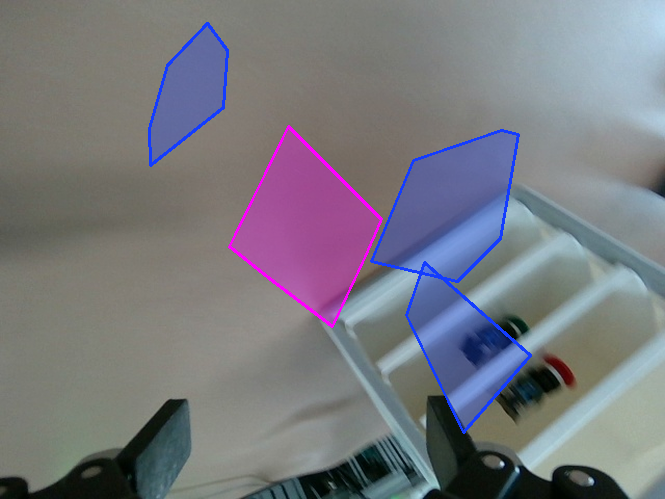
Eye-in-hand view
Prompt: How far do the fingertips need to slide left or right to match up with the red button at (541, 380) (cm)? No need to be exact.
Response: Right by 23 centimeters

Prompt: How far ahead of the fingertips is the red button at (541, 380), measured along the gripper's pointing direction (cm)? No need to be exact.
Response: 25 centimeters

